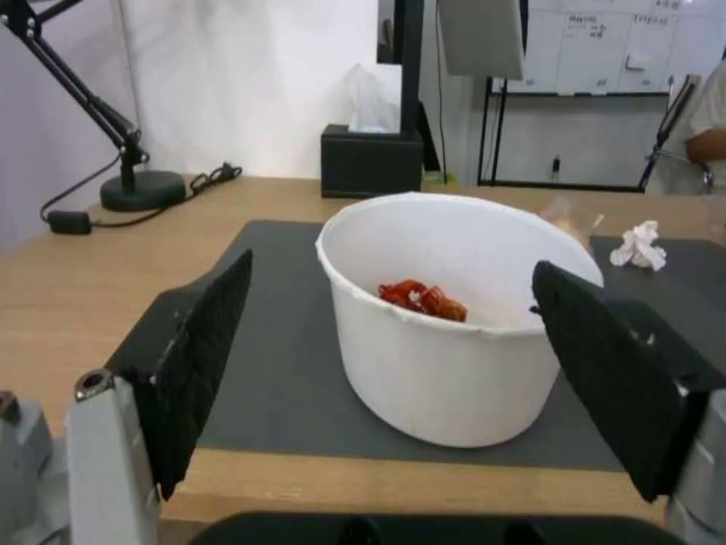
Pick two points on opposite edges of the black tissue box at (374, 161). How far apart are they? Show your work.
Real size ≈ 19.5 cm
Opposite edges: (321, 161), (422, 161)
Size in pixels = 422 - 321 = 101 px
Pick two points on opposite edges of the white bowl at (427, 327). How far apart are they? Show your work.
Real size ≈ 21.9 cm
Opposite edges: (383, 419), (489, 201)
Size in pixels = √((489 - 383)² + (419 - 201)²) = 242 px
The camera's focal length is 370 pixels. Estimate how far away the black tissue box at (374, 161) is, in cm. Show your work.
Distance = focal length × real size / size in pixels = 370 × 19.5 / 101 = 71.4 cm
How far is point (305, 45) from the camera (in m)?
0.78
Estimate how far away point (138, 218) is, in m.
0.63
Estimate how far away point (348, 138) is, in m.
0.71
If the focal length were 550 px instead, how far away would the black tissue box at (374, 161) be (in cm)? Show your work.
Distance = focal length × real size / size in pixels = 550 × 19.5 / 101 = 106.2 cm
